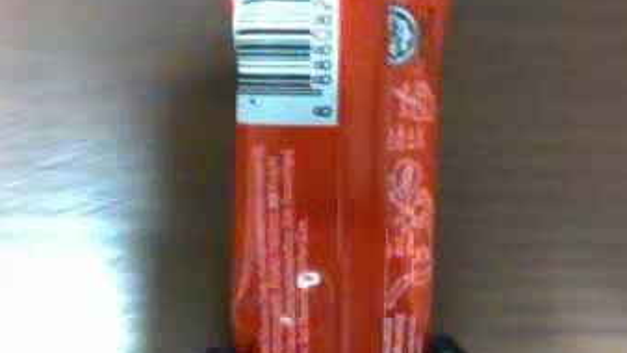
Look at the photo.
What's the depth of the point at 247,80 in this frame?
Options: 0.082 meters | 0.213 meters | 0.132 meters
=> 0.082 meters
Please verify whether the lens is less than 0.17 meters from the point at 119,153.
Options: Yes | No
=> Yes
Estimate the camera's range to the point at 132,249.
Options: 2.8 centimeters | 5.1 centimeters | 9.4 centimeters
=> 9.4 centimeters
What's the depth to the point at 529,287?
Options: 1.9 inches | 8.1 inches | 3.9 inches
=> 3.9 inches
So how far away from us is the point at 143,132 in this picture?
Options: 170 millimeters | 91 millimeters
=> 91 millimeters
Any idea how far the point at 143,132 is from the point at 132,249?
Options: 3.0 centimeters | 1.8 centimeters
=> 1.8 centimeters
